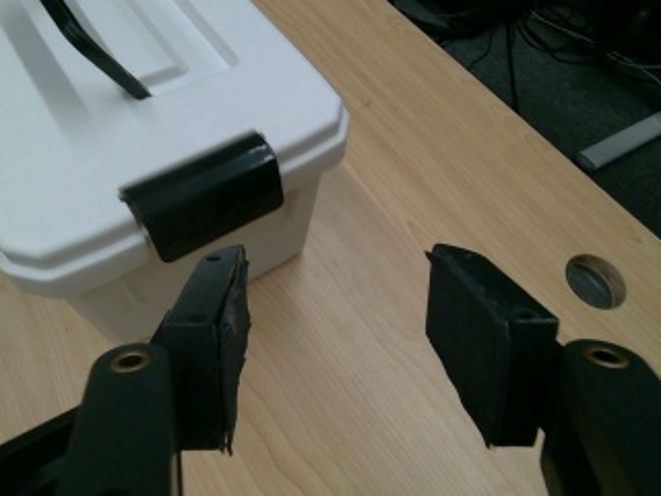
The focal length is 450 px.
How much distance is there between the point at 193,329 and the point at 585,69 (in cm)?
194.6

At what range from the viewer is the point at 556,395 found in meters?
0.072

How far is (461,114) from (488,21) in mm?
1487

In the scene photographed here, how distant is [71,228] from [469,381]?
0.499 feet

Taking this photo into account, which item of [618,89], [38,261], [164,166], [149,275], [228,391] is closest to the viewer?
[228,391]

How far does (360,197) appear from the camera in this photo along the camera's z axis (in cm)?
37.7

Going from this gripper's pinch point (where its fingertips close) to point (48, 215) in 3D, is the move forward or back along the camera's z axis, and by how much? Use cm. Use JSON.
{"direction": "forward", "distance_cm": 5.4}

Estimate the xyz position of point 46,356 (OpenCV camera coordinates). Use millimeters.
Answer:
(-187, 71, 282)

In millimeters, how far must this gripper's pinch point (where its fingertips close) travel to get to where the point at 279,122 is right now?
116

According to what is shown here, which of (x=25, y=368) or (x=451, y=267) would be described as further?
(x=25, y=368)

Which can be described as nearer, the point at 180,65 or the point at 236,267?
the point at 236,267

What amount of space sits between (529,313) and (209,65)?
8.25 inches

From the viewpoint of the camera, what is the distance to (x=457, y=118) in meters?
0.439

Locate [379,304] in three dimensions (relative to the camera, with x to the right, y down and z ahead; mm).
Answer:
(35, 41, 330)

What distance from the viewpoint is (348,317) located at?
0.322m

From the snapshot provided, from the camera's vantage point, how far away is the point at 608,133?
1.495 m

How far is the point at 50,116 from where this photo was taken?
0.624ft

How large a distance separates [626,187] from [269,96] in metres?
1.470

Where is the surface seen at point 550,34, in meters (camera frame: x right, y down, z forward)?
(0.824, -0.804, 1.734)

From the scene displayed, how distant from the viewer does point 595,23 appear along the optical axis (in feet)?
5.499

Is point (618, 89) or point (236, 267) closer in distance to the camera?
point (236, 267)

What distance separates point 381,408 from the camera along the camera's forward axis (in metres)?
0.294

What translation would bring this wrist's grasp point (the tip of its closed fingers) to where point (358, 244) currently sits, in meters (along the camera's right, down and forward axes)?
(0.020, -0.009, 0.241)

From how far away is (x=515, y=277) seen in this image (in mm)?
356

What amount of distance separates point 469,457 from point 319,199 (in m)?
0.214

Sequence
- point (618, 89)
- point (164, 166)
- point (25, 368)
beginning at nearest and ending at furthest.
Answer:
point (164, 166) → point (25, 368) → point (618, 89)

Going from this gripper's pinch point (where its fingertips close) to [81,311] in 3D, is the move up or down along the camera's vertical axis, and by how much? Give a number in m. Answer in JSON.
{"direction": "down", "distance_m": 0.025}
